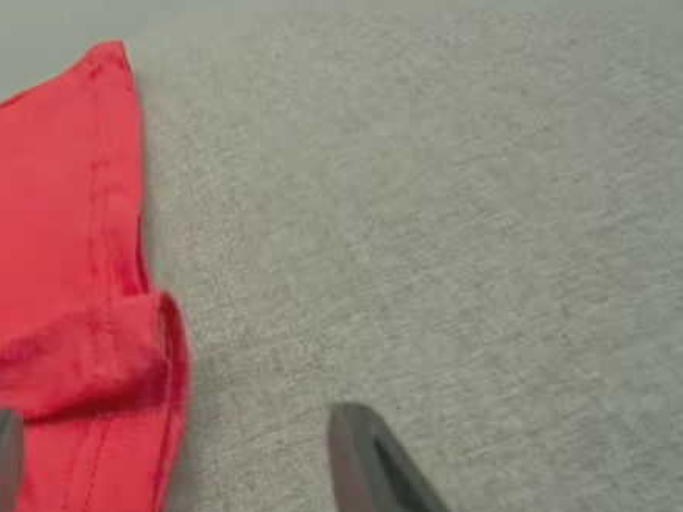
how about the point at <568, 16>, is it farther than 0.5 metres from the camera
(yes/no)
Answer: no
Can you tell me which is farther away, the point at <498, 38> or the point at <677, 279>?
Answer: the point at <498, 38>
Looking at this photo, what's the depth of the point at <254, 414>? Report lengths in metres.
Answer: 0.165 metres
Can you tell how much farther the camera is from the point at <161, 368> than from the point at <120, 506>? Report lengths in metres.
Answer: 0.023 metres
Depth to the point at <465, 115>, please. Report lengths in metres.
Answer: 0.237 metres
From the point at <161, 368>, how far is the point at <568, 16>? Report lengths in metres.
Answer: 0.182 metres
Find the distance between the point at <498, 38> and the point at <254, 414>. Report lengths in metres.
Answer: 0.159 metres
